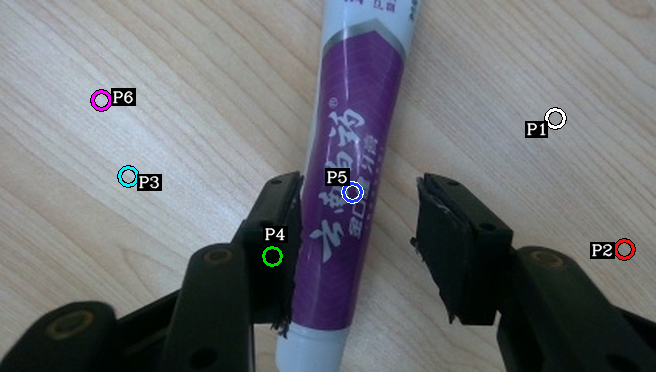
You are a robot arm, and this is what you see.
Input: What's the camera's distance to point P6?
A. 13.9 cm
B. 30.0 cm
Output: A. 13.9 cm
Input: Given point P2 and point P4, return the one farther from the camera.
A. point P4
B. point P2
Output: B. point P2
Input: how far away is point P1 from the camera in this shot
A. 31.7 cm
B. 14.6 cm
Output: B. 14.6 cm
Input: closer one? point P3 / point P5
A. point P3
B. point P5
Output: B. point P5
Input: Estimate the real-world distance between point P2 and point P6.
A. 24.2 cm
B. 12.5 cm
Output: A. 24.2 cm
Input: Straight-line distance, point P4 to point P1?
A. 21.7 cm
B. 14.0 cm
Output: B. 14.0 cm
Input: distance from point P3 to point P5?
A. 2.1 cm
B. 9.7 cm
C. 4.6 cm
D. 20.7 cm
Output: B. 9.7 cm
